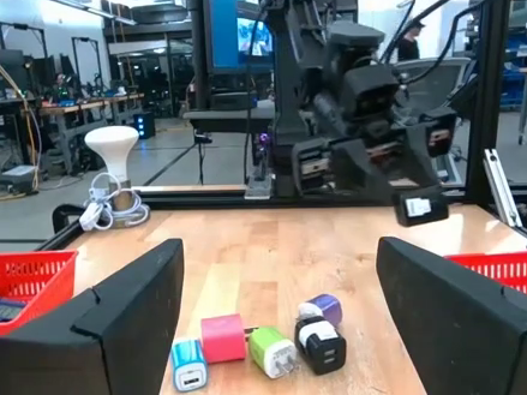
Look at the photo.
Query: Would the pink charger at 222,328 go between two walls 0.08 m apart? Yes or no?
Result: Yes.
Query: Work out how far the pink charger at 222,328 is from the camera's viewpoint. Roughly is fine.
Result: 0.37 m.
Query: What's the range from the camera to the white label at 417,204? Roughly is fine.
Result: 0.36 m.
